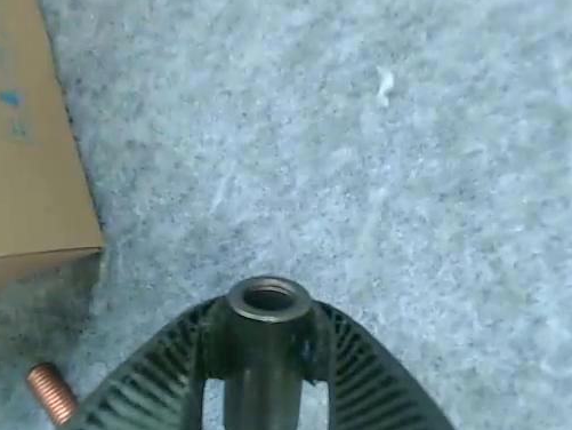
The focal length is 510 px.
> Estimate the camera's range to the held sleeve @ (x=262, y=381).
Its depth is about 0.112 m.
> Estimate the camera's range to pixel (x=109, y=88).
Its depth is about 0.171 m.
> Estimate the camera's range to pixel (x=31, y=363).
Its depth is about 0.181 m.
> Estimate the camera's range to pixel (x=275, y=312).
Its depth is about 0.109 m.
